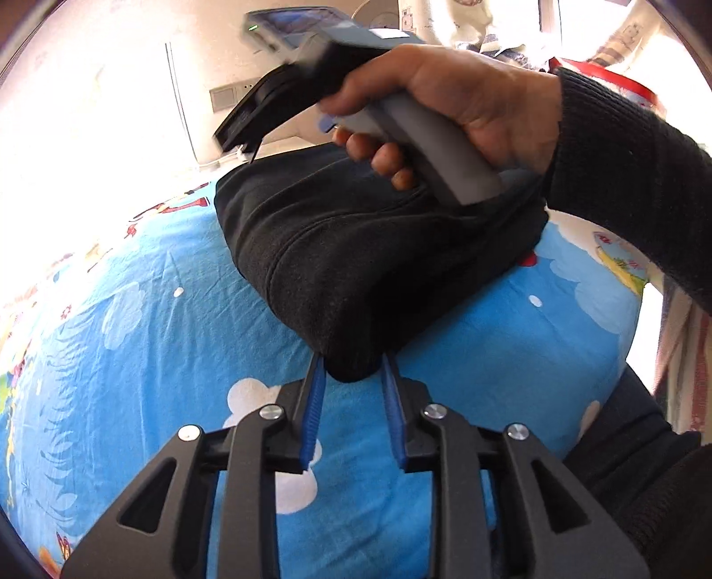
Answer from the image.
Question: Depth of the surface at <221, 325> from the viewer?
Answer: That's 0.183 m.

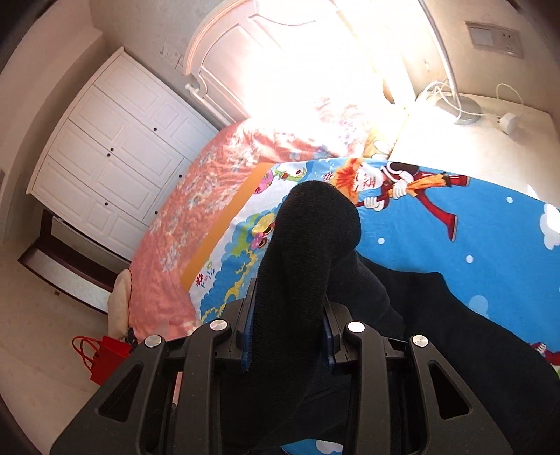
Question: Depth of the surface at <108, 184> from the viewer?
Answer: That's 1.544 m.

